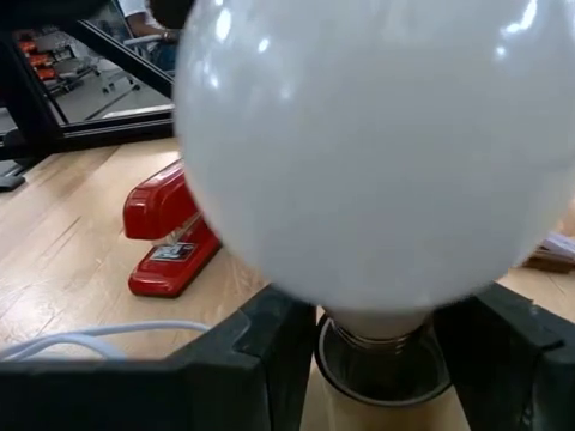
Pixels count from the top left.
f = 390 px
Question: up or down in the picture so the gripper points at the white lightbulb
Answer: up

